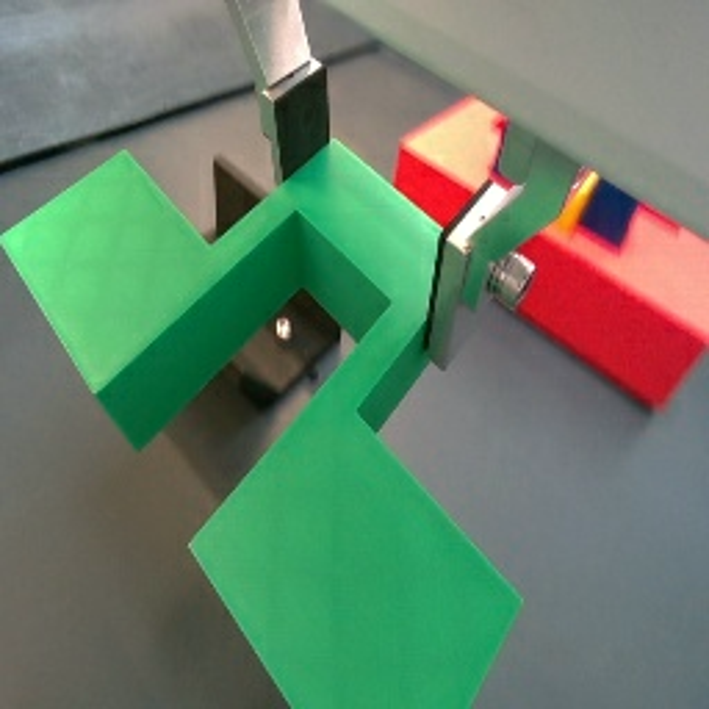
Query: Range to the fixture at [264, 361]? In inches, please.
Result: About 10.2 in from the camera.
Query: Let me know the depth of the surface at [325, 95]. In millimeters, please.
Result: Roughly 158 mm from the viewpoint.
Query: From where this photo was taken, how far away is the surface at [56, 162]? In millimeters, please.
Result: That's 350 mm.
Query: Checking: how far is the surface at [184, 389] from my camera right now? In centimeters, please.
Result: 15.0 cm or so.
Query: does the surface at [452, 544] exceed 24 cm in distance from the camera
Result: No
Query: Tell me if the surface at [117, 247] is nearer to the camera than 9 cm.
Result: No
